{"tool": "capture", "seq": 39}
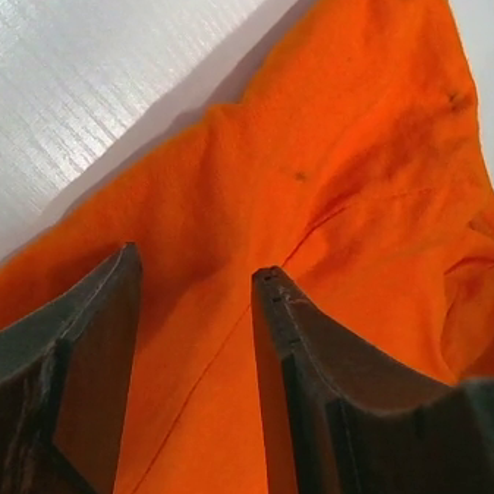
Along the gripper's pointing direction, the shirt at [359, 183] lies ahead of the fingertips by 1.8 in.
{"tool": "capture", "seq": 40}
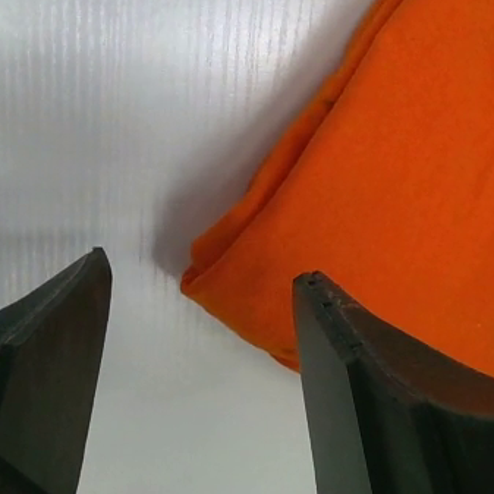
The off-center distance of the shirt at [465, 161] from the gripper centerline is 4.4 in right.
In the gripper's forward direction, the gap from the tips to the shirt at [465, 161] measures 3.5 in.
